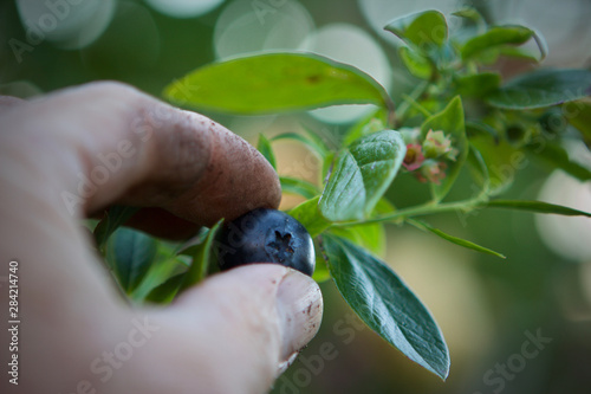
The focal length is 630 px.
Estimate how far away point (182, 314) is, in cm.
7.9
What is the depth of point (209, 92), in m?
0.126
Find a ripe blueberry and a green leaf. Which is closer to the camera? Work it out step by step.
Ripe blueberry: at (266, 241), depth: about 9.9 cm
Green leaf: at (275, 85), depth: about 12.6 cm
Compare the depths: 9.9 < 12.6
Closer to the camera: ripe blueberry
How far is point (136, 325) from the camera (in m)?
0.076
